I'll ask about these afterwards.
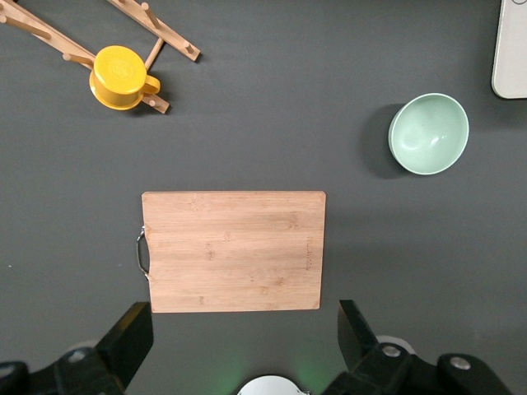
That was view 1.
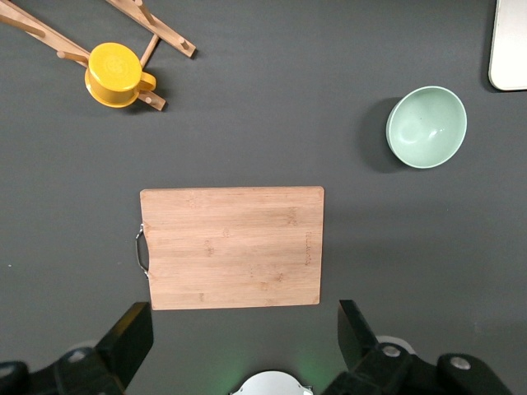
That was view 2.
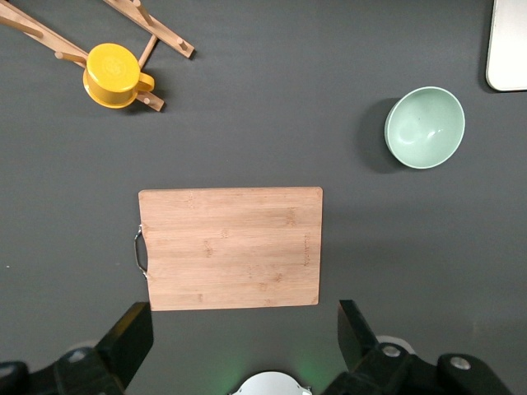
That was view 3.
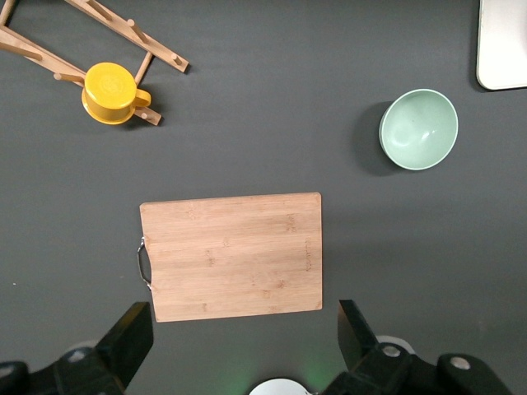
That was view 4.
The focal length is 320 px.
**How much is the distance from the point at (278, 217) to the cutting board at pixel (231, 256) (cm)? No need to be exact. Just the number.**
12

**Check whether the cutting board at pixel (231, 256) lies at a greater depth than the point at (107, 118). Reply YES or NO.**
YES

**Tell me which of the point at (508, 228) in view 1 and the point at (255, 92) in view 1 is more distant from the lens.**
point at (508, 228) in view 1

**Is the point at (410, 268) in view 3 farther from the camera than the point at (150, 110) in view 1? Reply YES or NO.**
YES

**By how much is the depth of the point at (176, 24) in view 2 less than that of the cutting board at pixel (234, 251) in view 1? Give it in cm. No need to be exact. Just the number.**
8

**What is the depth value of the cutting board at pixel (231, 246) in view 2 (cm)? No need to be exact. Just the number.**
60

